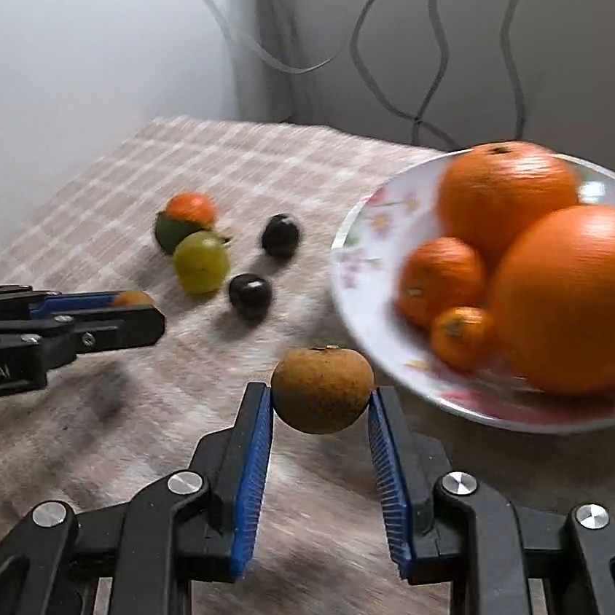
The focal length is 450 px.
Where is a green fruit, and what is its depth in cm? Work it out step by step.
Pixel: (201, 256)
Opposite edges: (194, 233), (208, 292)
Size in pixels = √((208 - 194)² + (292 - 233)²) = 61 px
Real size ≈ 3.5 cm
Distance from the camera = focal length × real size / size in pixels = 450 × 3.5 / 61 = 25.8 cm
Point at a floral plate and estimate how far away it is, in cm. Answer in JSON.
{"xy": [391, 220], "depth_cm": 23.3}
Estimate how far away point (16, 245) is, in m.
0.36
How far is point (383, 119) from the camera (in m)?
0.63
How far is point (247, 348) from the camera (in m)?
0.22
